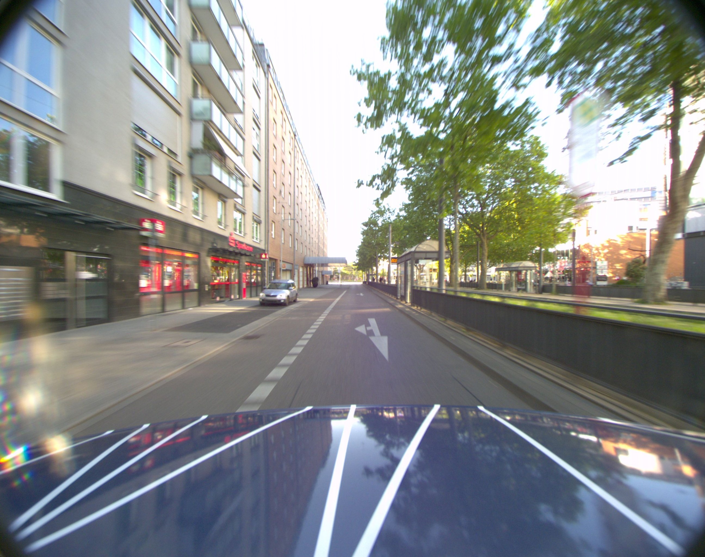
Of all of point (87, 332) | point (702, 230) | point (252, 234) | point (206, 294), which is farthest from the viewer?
point (702, 230)

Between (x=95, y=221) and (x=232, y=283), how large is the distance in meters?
10.5

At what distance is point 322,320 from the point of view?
1031 centimetres

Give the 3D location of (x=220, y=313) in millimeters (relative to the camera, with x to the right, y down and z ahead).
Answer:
(-6477, 1547, 12018)

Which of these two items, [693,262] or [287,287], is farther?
[693,262]

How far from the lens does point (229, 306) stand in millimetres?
14592

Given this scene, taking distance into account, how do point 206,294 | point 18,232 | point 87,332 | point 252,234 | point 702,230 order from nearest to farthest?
point 18,232 → point 87,332 → point 206,294 → point 252,234 → point 702,230

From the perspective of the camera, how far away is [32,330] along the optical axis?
637 centimetres

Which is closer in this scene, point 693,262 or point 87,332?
point 87,332

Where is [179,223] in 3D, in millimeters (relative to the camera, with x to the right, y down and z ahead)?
(-8269, -2706, 11735)

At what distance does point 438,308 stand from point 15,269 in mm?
11142

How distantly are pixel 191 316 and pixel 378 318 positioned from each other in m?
8.16

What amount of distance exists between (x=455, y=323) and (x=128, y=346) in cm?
839

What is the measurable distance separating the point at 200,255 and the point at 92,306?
5121mm

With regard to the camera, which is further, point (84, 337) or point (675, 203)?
point (675, 203)

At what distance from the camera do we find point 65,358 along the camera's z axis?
5291 mm

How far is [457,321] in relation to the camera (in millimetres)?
6399

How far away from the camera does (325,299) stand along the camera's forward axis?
20976 millimetres

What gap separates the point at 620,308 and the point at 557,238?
11.3 metres

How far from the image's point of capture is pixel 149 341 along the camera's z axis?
6.75m

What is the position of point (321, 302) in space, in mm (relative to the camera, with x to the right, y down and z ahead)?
(-2463, 1575, 18549)

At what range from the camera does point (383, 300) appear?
17.3m

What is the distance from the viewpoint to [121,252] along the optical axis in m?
8.78
